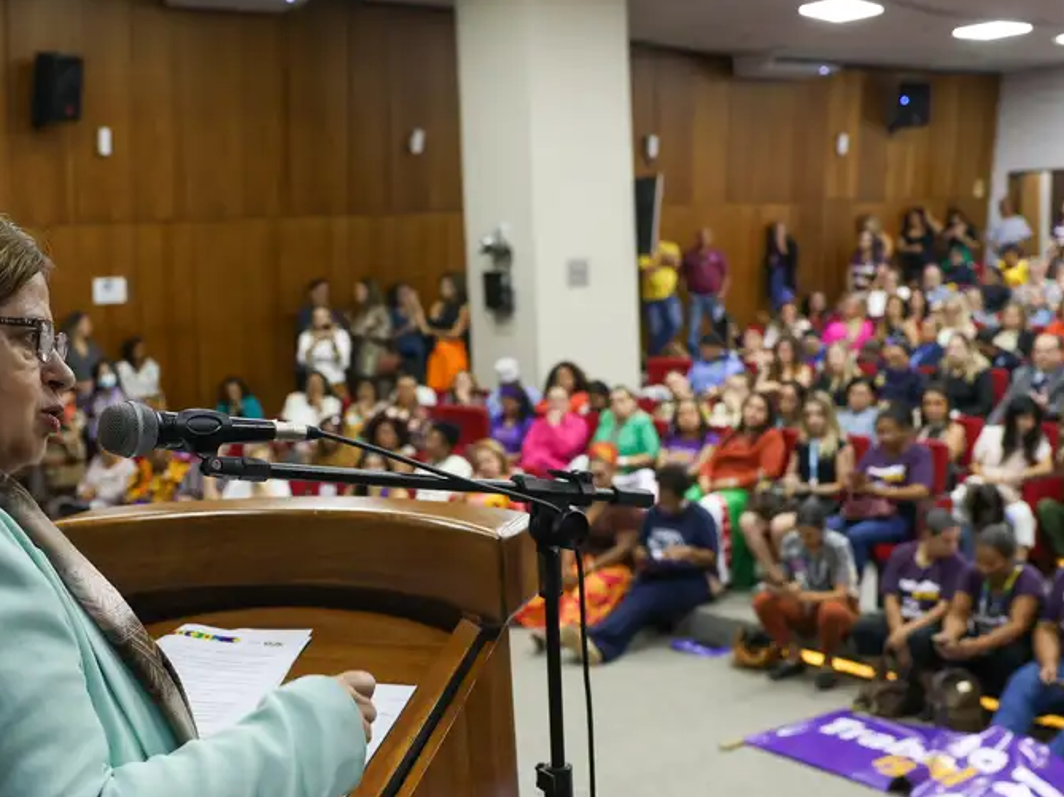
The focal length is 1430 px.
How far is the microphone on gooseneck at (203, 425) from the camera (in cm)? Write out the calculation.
Edge pixels: (96, 428), (306, 428)
Actual size ~ 19.0 cm
Size in pixels = 306 - 96 = 210 px
Depth = focal length * actual size / size in pixels = 1430 * 19.0 / 210 = 129.4 cm
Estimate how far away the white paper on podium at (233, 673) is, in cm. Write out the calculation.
Edge pixels: (156, 643), (308, 643)
Actual size ~ 14.9 cm
Size in pixels = 308 - 156 = 152 px
Depth = focal length * actual size / size in pixels = 1430 * 14.9 / 152 = 140.2 cm
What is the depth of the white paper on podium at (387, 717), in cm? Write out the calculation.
Edge pixels: (413, 685), (366, 762)
Actual size ~ 8.2 cm
Size in pixels = sqrt((413 - 366)**2 + (762 - 685)**2) = 90 px
Depth = focal length * actual size / size in pixels = 1430 * 8.2 / 90 = 130.3 cm
